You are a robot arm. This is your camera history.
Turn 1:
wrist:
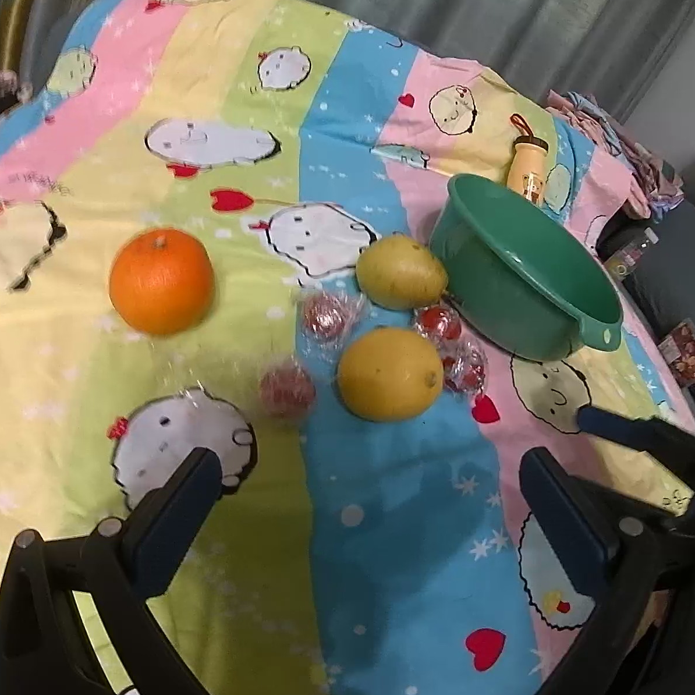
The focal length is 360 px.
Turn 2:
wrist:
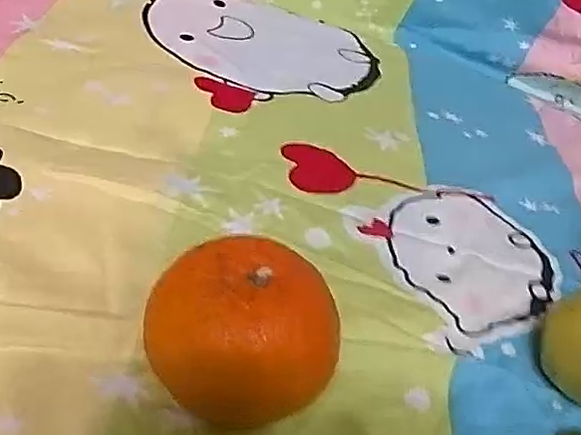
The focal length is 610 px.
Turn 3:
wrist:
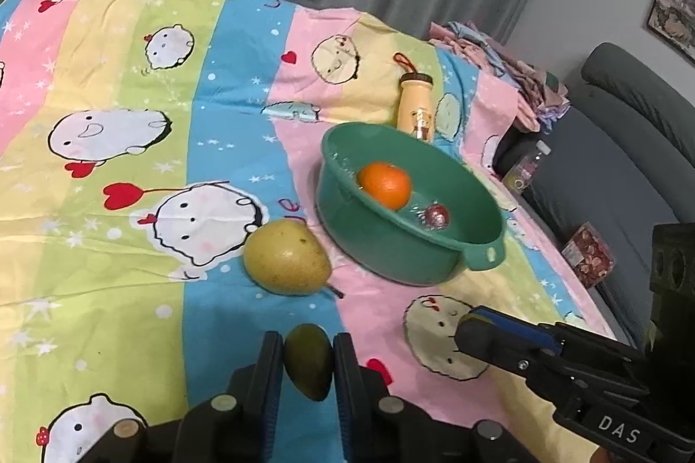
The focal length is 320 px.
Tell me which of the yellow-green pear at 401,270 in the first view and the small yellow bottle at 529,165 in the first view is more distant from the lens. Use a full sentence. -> Out of the yellow-green pear at 401,270 in the first view and the small yellow bottle at 529,165 in the first view, the one further from the camera is the small yellow bottle.
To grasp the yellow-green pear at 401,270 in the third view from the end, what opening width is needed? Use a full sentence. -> To fit around the yellow-green pear at 401,270 in the third view from the end, the fingers should spread 2.4 inches.
